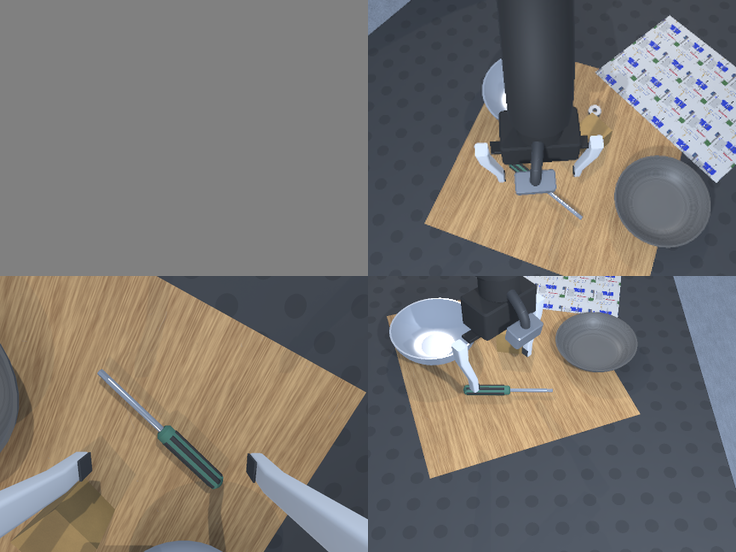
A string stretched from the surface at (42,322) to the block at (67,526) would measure 17 centimetres.
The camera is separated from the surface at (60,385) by 18 centimetres.
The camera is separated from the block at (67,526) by 15 centimetres.
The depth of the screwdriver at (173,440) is 17 centimetres.
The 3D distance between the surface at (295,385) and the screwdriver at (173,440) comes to 13 centimetres.
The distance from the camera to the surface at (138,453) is 19 centimetres.
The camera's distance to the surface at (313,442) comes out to 20 centimetres.
